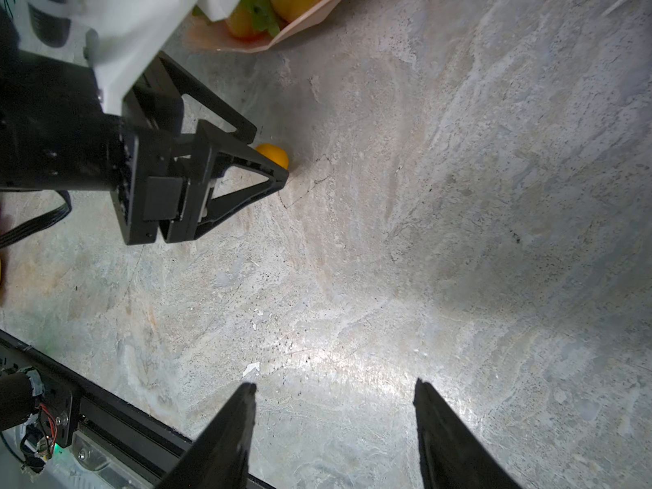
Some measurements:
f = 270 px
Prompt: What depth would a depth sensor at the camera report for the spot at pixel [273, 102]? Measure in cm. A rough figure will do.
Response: 26 cm.

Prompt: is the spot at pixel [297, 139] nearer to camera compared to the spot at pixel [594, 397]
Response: No.

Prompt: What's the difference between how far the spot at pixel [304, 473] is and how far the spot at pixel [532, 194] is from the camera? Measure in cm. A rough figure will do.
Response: 5 cm.

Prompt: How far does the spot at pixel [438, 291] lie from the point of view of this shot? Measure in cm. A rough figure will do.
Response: 19 cm.

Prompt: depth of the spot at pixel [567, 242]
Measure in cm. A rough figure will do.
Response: 16 cm.

